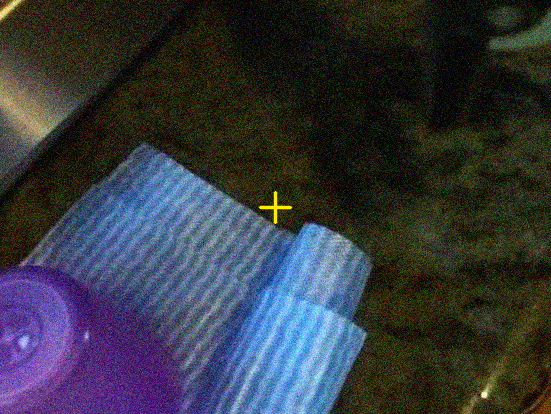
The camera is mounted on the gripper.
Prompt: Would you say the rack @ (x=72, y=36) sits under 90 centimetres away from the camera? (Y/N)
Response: Y

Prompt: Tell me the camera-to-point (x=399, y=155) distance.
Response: 40.7 centimetres

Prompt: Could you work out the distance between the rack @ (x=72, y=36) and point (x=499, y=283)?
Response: 21.4 centimetres

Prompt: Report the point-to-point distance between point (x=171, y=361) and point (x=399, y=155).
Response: 14.7 centimetres

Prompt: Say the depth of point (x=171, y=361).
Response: 36.3 centimetres

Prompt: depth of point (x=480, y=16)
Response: 11.2 centimetres

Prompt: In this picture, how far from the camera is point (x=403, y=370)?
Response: 35.6 centimetres

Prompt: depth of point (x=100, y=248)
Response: 39.8 centimetres

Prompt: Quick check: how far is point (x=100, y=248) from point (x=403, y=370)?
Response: 15.2 centimetres

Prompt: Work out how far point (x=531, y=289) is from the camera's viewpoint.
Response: 36.5 centimetres

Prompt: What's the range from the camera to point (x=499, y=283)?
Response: 36.9 centimetres

